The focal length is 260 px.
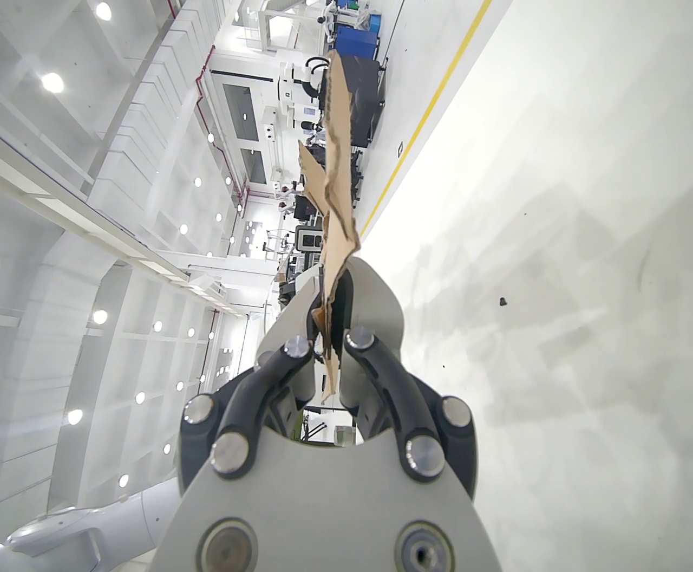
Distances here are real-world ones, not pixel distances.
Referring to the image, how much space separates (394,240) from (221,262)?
5.61 m

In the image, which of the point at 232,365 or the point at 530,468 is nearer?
the point at 530,468

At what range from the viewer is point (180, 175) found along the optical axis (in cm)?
534.8

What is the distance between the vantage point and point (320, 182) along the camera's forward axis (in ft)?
0.42

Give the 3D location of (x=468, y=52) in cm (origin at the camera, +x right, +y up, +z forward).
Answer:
(77.5, 133.8, 141.9)

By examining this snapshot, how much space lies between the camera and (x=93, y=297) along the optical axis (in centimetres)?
387.6

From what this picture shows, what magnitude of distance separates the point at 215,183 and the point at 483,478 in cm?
752.9

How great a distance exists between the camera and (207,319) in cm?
707.5

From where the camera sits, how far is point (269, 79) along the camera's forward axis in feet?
17.51

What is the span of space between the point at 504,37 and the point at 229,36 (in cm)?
730.0

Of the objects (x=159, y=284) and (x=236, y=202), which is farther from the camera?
(x=236, y=202)

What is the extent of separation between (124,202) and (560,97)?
5403 millimetres

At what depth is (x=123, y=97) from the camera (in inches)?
153.32

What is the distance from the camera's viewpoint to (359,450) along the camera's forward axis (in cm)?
5.9

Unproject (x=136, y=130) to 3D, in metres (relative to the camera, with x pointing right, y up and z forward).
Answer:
(-3.324, 2.415, 3.996)

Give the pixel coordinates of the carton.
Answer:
[336,179]

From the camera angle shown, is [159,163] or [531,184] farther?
[159,163]

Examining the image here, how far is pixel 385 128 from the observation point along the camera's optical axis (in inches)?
110.55
